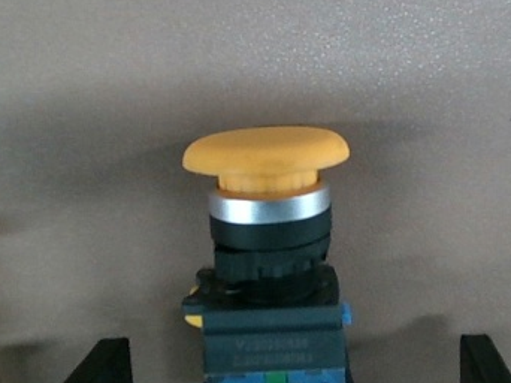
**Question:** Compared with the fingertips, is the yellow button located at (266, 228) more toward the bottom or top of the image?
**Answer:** top

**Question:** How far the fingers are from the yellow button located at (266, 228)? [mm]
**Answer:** 47 millimetres

